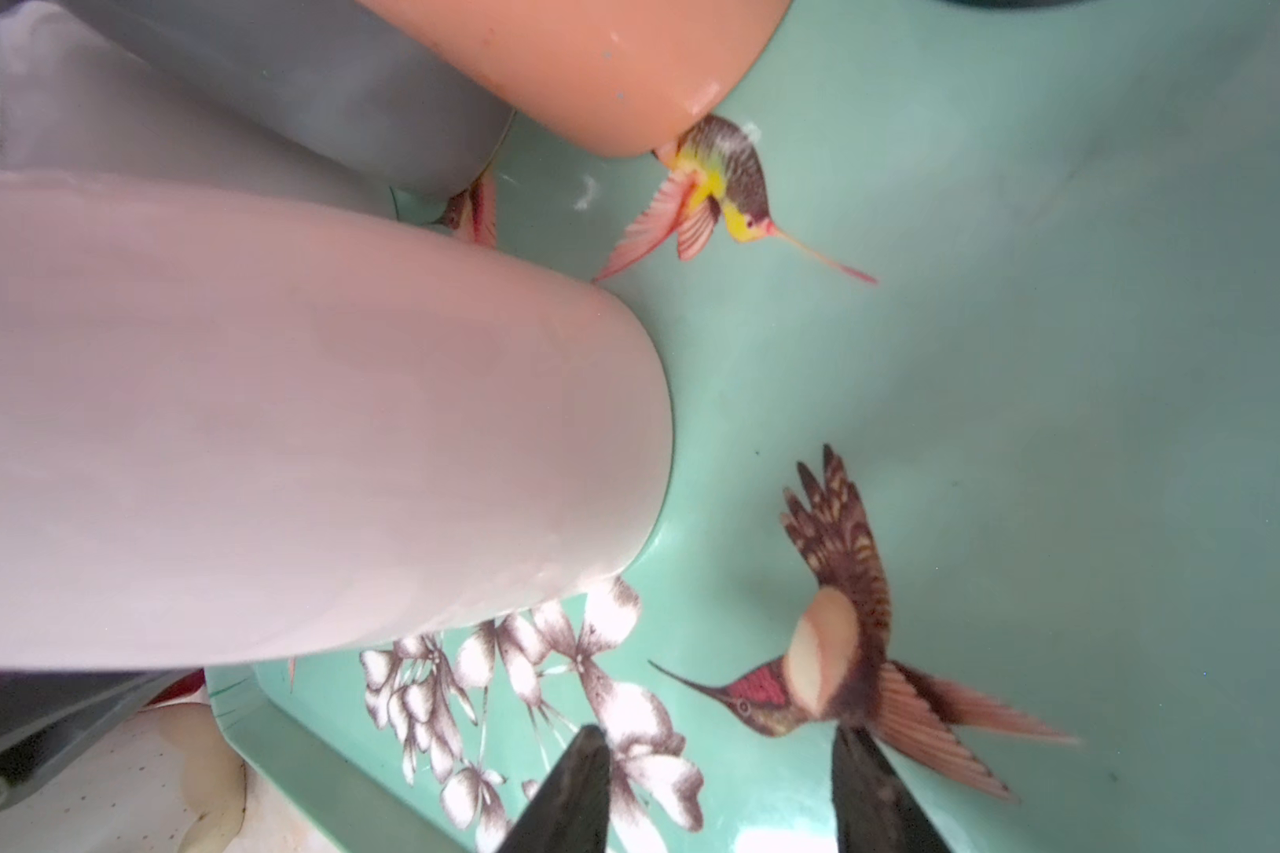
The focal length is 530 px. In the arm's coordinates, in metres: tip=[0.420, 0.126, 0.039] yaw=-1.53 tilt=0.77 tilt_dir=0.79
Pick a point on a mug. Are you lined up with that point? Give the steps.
Mug: pixel (310, 423)
Where the gripper would land, going straight down: (782, 710)
Offset right in the image: about -0.034 m
Offset up in the image: about 0.052 m
Image right, in the arm's axes = (cos(yaw), sin(yaw)) = (cos(-1.53), sin(-1.53)) = (0.041, -0.999)
Image up, in the arm's axes = (-sin(yaw), cos(yaw)) = (0.999, 0.041)
Move = offset right * image right + offset up * image up = -0.034 * (0.041, -0.999) + 0.052 * (0.999, 0.041) = (0.051, 0.036) m
Target = tip + move = (0.420, 0.126) + (0.051, 0.036) = (0.471, 0.162) m
Length of the move = sqrt(0.051^2 + 0.036^2) = 0.062 m
Lined up (within 0.02 m)? 0.062 >= 0.02, so no
